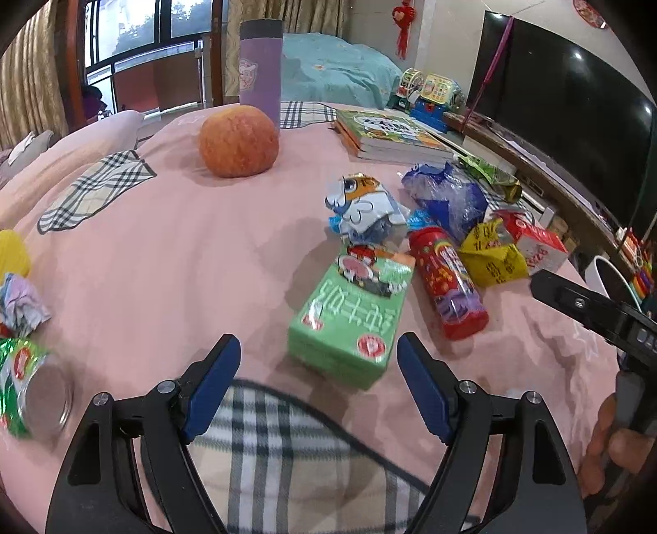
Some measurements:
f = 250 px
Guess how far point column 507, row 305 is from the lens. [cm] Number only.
17.1

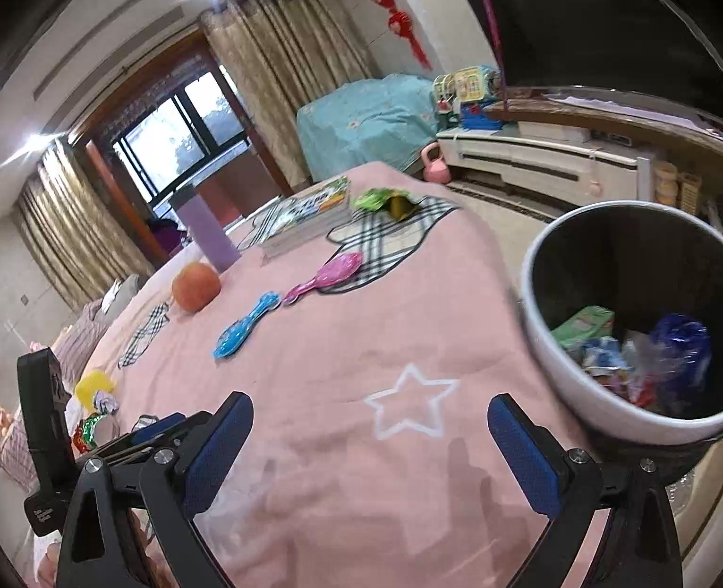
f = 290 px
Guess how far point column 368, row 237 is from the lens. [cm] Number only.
35.6

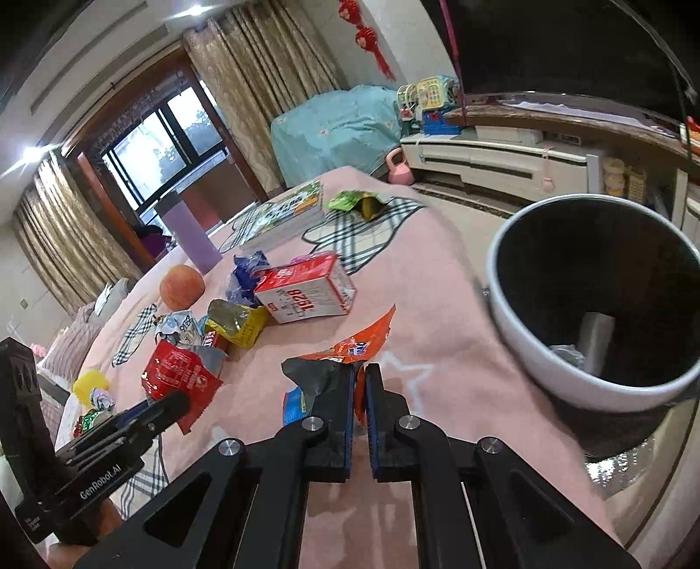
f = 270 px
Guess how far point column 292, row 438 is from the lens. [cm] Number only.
7.0

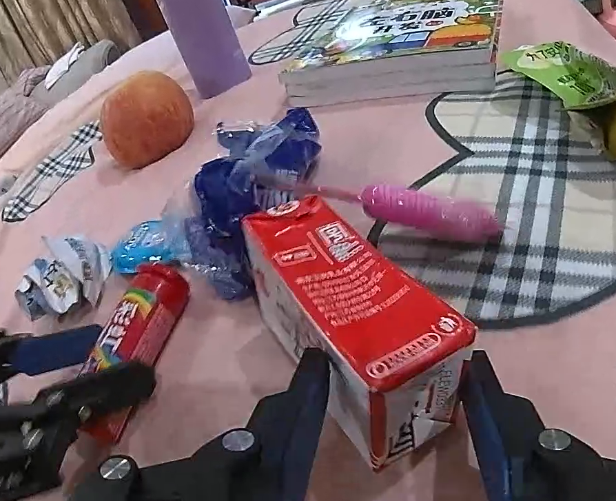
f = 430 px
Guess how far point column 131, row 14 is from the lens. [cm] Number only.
216.5

